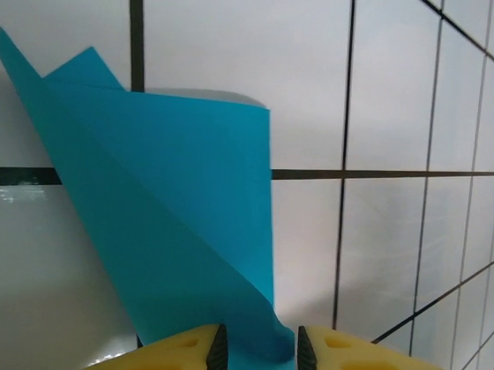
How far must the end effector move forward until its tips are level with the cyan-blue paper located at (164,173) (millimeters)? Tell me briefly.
About 26 millimetres along the axis.

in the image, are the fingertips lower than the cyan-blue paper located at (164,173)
Yes.

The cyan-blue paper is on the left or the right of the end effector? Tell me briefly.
It's left for the cyan-blue paper.

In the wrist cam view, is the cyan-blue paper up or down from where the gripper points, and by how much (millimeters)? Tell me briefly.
Jog 38 millimetres up.

